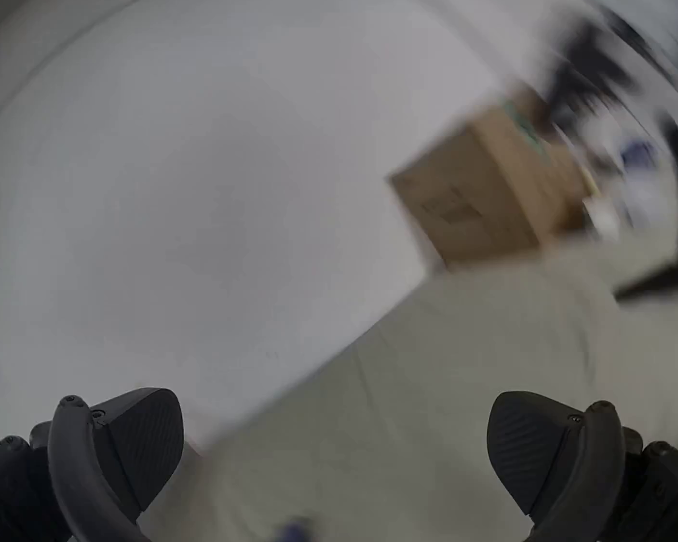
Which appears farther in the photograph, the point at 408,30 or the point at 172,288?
the point at 408,30

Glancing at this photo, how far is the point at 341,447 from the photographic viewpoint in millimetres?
572

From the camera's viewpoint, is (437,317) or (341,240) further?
(341,240)

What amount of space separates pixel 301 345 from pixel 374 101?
1241mm

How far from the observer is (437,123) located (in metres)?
1.328

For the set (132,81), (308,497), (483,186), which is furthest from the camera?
(132,81)

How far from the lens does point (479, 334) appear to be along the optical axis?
0.703m

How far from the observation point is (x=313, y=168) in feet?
3.784

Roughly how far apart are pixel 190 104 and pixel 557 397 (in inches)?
63.21

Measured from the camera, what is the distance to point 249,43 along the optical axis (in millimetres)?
1045

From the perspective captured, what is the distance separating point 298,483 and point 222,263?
2.803ft

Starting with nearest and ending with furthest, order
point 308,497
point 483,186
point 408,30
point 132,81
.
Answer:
point 308,497 → point 483,186 → point 132,81 → point 408,30

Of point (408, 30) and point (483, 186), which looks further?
point (408, 30)

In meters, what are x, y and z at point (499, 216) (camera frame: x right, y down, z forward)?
(0.548, -0.183, 0.819)

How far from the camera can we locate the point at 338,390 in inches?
33.01

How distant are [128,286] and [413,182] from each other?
132.5cm

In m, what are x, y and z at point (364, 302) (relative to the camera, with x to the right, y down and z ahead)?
(0.115, 0.140, 1.216)

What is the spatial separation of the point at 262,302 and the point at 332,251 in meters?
0.370

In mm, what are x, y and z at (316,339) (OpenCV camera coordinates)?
(-96, 298, 1159)

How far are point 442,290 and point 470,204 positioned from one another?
1.309ft

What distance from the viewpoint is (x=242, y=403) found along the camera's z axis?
3.526 ft

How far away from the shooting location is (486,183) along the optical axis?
793 millimetres

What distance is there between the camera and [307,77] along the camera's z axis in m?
1.129
